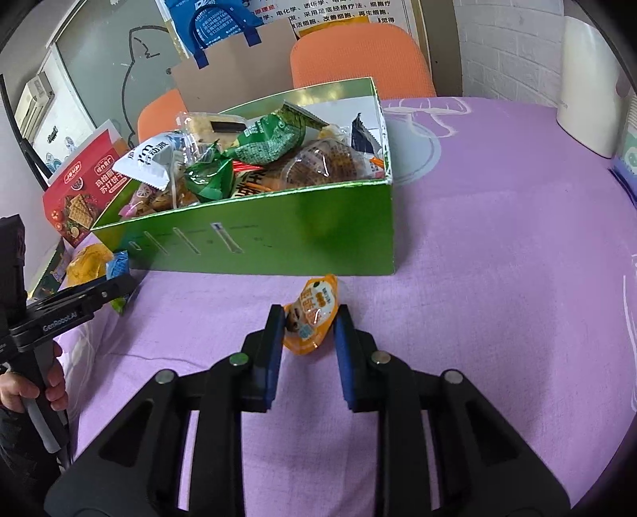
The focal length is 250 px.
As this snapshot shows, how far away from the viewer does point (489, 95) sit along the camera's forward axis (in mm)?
508

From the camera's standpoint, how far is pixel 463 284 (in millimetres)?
120

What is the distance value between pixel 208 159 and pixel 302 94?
0.510 ft

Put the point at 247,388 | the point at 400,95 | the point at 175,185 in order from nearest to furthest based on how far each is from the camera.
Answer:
1. the point at 247,388
2. the point at 175,185
3. the point at 400,95

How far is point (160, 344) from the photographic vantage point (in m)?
0.15

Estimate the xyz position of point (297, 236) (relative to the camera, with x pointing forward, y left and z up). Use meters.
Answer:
(0.124, 0.005, 0.007)

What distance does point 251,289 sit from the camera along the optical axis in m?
0.16

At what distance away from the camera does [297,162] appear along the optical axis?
142mm

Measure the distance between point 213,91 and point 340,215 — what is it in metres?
0.77

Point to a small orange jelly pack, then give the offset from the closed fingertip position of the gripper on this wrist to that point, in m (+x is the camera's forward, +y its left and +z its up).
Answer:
[313,318], offset (-0.021, -0.002, 0.005)

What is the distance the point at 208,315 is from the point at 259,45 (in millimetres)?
738

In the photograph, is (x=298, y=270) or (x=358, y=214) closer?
(x=358, y=214)

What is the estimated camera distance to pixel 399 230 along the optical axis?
15.9cm

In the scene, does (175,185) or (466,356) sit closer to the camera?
(466,356)

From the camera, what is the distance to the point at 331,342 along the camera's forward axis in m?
0.12

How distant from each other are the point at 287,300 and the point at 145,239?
0.12m

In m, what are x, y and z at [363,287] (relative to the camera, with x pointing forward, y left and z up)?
(0.140, -0.033, -0.022)

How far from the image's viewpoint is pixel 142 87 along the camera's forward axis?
809 millimetres
